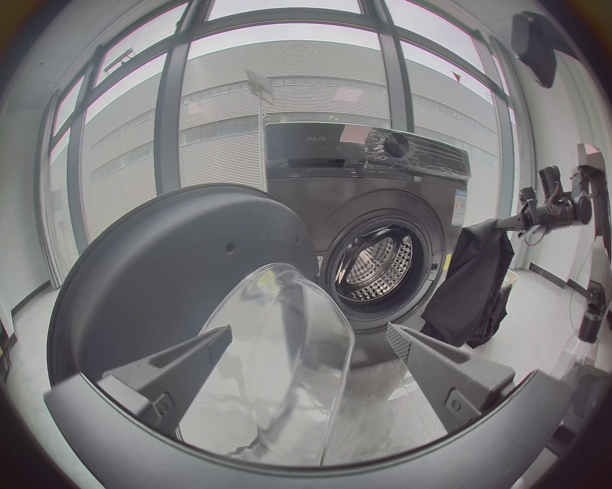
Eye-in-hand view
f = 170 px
Give an estimate of the distance between the surface at <402, 321> and the surface at <334, 161>. Roughly is fine.
Between the surface at <402, 321> and the surface at <334, 161>, the distance is 56 cm.
Between the surface at <334, 161> and the surface at <402, 321>, how much farther out is the latter? Roughly is fine.
The surface at <402, 321> is more remote from the camera than the surface at <334, 161> by 17 cm.
How far is the surface at <393, 218> from me, looking through this camera? Roughly is fine.
From the lens, the surface at <393, 218> is about 39 cm away.
Which is the far one, the surface at <370, 264> or the surface at <355, 223>?
Of the pair the surface at <370, 264> and the surface at <355, 223>, the one farther out is the surface at <370, 264>.
Which is farther from the spot the photo was taken from, the surface at <432, 283> or the surface at <384, 192>?
Between the surface at <432, 283> and the surface at <384, 192>, the more distant from the lens is the surface at <432, 283>.
The surface at <370, 264> and the surface at <384, 192>: distance? Roughly is fine.
The straight-line distance between the surface at <370, 264> and the surface at <384, 192> is 21 cm.
